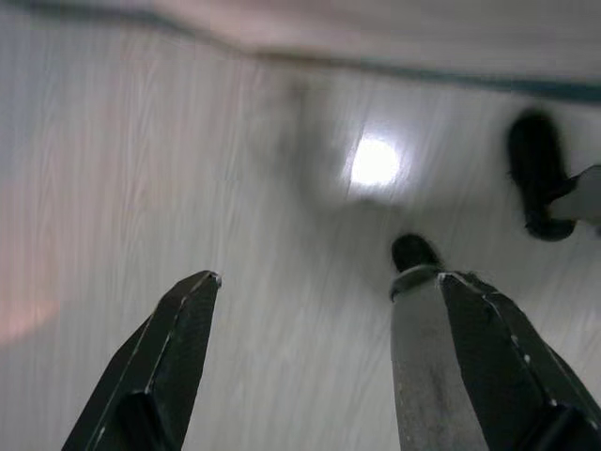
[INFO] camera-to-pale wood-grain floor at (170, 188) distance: 24.9 in
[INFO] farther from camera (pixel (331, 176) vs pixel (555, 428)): Pixel (331, 176)
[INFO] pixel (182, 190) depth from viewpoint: 24.7 in
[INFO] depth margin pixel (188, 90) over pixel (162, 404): 20.6 in
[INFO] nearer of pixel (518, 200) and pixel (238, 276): Pixel (518, 200)
